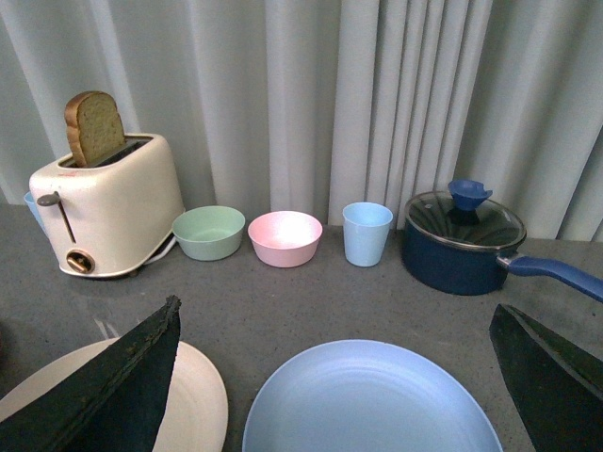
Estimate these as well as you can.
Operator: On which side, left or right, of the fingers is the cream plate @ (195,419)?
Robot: left
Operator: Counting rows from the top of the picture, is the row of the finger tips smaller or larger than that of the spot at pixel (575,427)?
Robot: smaller
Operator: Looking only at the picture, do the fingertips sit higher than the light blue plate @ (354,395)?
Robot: yes
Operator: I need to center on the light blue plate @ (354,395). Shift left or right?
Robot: right
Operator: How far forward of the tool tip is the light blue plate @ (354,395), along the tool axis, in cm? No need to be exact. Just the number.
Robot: 17
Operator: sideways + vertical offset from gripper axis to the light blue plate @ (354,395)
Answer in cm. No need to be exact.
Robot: 5 to the right, 27 down
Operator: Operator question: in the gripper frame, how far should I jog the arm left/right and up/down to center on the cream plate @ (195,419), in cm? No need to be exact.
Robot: 11 to the left, 26 down
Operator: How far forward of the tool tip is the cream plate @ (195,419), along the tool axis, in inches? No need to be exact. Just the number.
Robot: 6
